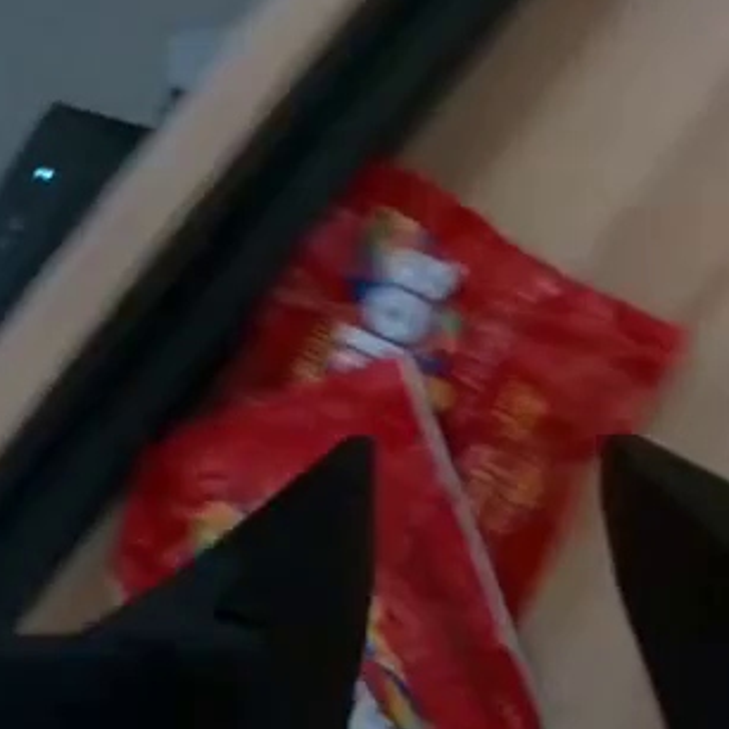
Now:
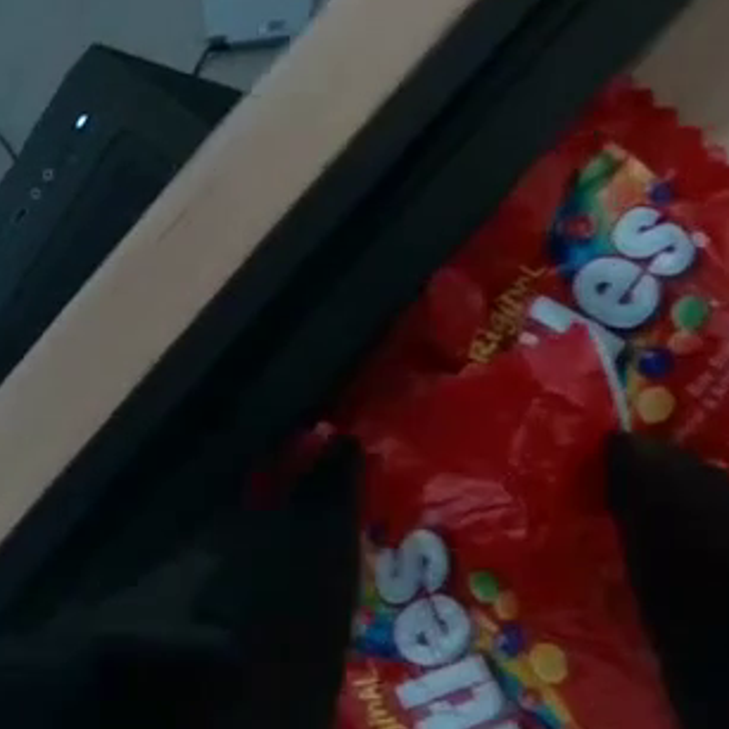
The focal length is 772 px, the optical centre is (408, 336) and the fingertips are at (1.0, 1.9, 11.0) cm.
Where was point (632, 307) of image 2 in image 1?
[413, 326]
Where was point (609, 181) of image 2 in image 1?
[389, 235]
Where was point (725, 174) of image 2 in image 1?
[471, 222]
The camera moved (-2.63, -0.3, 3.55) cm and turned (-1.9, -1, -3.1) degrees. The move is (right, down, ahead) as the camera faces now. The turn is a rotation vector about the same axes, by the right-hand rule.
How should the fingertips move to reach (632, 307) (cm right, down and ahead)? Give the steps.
Match in image 1: (413, 326)
Lens distortion: small
With the camera's turn undone = (413, 326) rotated by (1.9, 1, 3.1) degrees = (428, 301)
Parallax in x = 428 − 632 = -204 px
Pixels from centre = 428 − 408 = 20 px
Depth = (focal length × move right − pixels from centre × move ahead) / parallax = (772 × (-2.63) − 20 × 3.55) / (-204) = (-2030.36 − 71) / (-204) = -2101.36 / (-204) = 10.3 cm
Right of the camera = (x − centre x) × depth / focal length = (632 − 408) × 10.3 / 772 = 3.0 cm
Down from the camera = (y − centre y) × depth / focal length = (307 − 336) × 10.3 / 772 = -0.4 cm
Offset = (right, down, depth) − fingertips = (3.0, -0.4, 10.3) − (1.0, 1.9, 11.0) = (2.0, -2.3, -0.7) cm
Between the fingers? no
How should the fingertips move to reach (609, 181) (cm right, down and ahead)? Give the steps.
Match in image 1: (389, 235)
Lens distortion: small
With the camera's turn undone = (389, 235) rotated by (1.9, 1, 3.1) degrees = (409, 208)
Parallax in x = 409 − 609 = -200 px
Pixels from centre = 409 − 408 = 1 px
Depth = (focal length × move right − pixels from centre × move ahead) / parallax = (772 × (-2.63) − 1 × 3.55) / (-200) = (-2030.36 − 3.55) / (-200) = -2033.91 / (-200) = 10.2 cm
Right of the camera = (x − centre x) × depth / focal length = (609 − 408) × 10.2 / 772 = 2.7 cm
Down from the camera = (y − centre y) × depth / focal length = (181 − 336) × 10.2 / 772 = -2.0 cm
Offset = (right, down, depth) − fingertips = (2.7, -2.0, 10.2) − (1.0, 1.9, 11.0) = (1.7, -3.9, -0.8) cm
Between the fingers? no
